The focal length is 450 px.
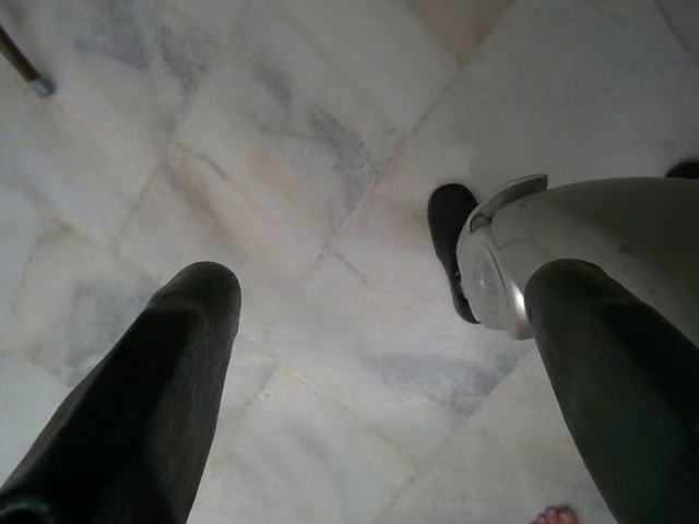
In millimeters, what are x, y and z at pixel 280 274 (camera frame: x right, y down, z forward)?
(-100, 19, 604)

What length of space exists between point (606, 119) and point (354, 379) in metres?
0.461

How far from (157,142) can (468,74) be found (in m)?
0.411

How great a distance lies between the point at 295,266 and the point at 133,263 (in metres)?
0.236

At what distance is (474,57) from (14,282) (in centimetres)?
72.1

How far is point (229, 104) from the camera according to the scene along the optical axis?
0.568 metres

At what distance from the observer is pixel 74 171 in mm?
608

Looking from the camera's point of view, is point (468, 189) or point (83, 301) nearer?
point (468, 189)

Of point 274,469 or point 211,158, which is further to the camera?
point 274,469

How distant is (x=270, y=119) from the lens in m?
0.567

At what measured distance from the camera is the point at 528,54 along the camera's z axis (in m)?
0.518

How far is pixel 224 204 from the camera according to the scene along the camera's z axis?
0.595 metres

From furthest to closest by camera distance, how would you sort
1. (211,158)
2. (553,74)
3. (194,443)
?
(211,158), (553,74), (194,443)

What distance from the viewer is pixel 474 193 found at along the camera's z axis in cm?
55.3

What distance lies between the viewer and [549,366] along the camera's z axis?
9.4 centimetres

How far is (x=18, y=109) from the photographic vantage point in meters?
0.600

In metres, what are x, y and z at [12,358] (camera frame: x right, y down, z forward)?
(-0.530, 0.153, 0.677)

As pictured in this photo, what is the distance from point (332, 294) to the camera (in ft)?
1.970

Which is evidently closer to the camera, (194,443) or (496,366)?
(194,443)

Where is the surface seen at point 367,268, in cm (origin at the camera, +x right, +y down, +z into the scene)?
(1.9, 1.0, 58.9)

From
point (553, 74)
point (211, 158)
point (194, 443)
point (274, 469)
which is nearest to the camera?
point (194, 443)

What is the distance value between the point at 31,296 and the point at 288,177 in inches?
17.26

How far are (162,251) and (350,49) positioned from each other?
0.371 metres
